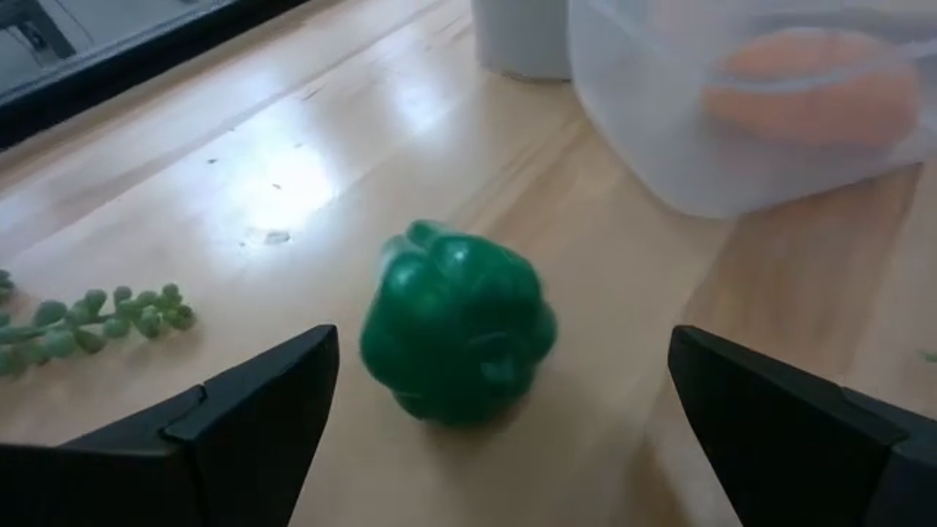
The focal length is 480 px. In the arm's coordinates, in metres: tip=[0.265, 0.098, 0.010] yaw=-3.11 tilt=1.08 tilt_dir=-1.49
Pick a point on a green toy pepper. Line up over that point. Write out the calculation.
Green toy pepper: at (457, 330)
Going straight down, the gripper lands at: (515, 350)
Offset right in the picture ≈ -0.012 m
Offset up in the picture ≈ 0.000 m
Picture right, in the arm's axes = (cos(yaw), sin(yaw)) = (cos(-3.11), sin(-3.11)) = (-1.000, -0.032)
Picture up, in the arm's axes = (-sin(yaw), cos(yaw)) = (0.032, -1.000)
Move = offset right × picture right + offset up × picture up = -0.012 × (-1.000, -0.032) + 0.000 × (0.032, -1.000) = (0.012, 0.000) m
Target = tip + move = (0.265, 0.098) + (0.012, 0.000) = (0.277, 0.098) m
Distance to move = √(0.012² + 0.000²) = 0.012 m
Lined up before moving (within 0.02 m)? 0.012 < 0.02, so yes
